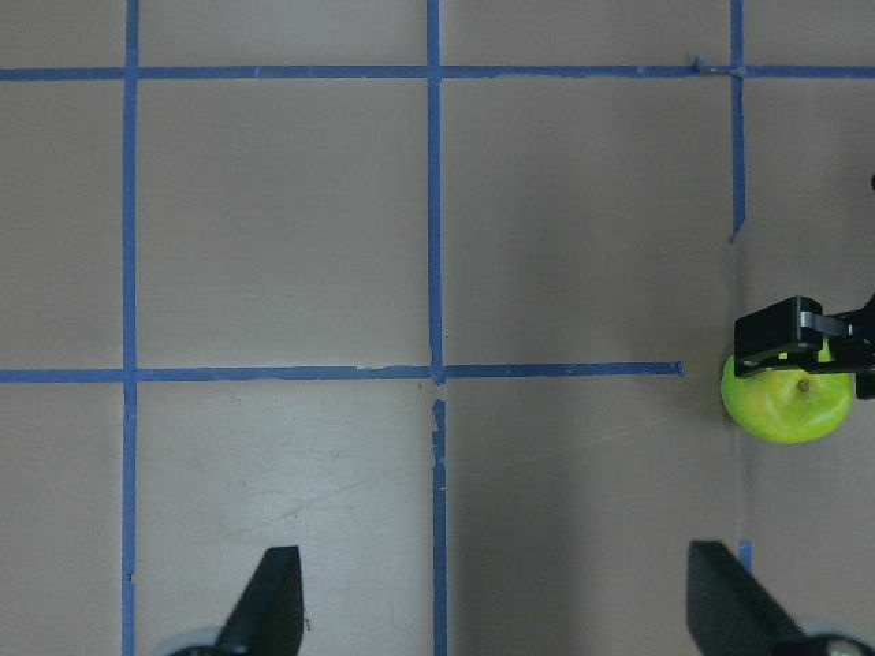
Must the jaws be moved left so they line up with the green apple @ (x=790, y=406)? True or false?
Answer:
False.
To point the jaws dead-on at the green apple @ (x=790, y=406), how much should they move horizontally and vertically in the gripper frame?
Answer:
Right by 22.6 centimeters, down by 2.6 centimeters.
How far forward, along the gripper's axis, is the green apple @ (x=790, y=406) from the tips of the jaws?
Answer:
27.6 centimeters.
